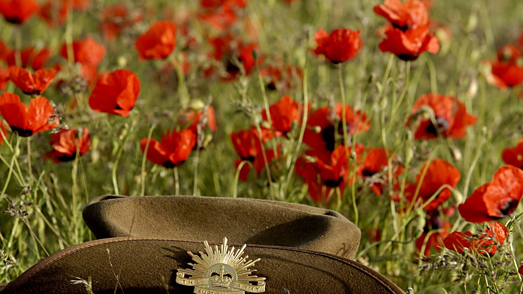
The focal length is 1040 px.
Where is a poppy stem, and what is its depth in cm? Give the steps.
Pixel: (345, 141)
Edges: (339, 63), (355, 224)
Span in the image = sqrt((355 - 339)^2 + (224 - 63)^2) = 162 px
Real span: about 11.7 cm
Depth = focal length * real span / span in the image = 1040 * 11.7 / 162 = 75.1 cm
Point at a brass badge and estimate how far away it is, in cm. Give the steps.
Pixel: (221, 273)
Edges: (178, 269), (265, 278)
Span in the image = sqrt((265 - 178)^2 + (278 - 269)^2) = 87 px
Real span: about 5.1 cm
Depth = focal length * real span / span in the image = 1040 * 5.1 / 87 = 61.0 cm
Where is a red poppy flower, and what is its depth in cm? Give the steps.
Pixel: (328, 172)
Edges: (307, 184), (364, 149)
Span in the image = sqrt((364 - 307)^2 + (184 - 149)^2) = 67 px
Real span: about 5.0 cm
Depth = focal length * real span / span in the image = 1040 * 5.0 / 67 = 77.6 cm
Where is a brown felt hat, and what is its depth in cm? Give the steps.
Pixel: (222, 221)
Edges: (82, 212), (359, 231)
Span in the image = sqrt((359 - 82)^2 + (231 - 212)^2) = 278 px
Real span: about 17.3 cm
Depth = focal length * real span / span in the image = 1040 * 17.3 / 278 = 64.7 cm
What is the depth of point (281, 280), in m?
0.61
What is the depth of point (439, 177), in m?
0.77
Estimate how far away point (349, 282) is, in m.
0.61
